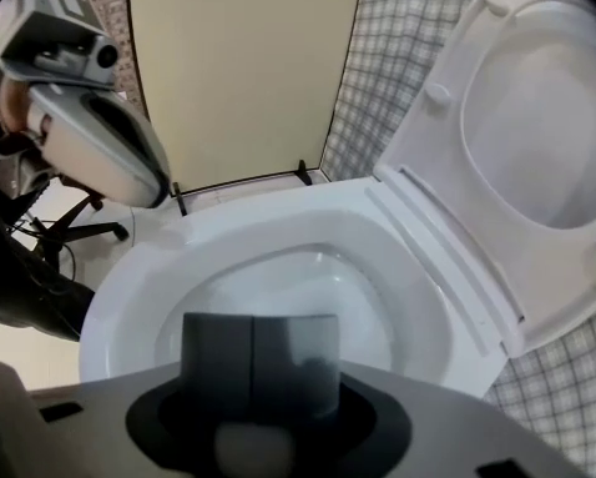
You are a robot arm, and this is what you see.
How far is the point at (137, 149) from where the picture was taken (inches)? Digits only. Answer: 3.4
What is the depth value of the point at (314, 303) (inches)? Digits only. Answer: 15.1
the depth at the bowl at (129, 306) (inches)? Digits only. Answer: 5.1
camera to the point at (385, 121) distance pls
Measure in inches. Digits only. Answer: 24.9
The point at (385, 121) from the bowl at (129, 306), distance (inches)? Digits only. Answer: 33.9
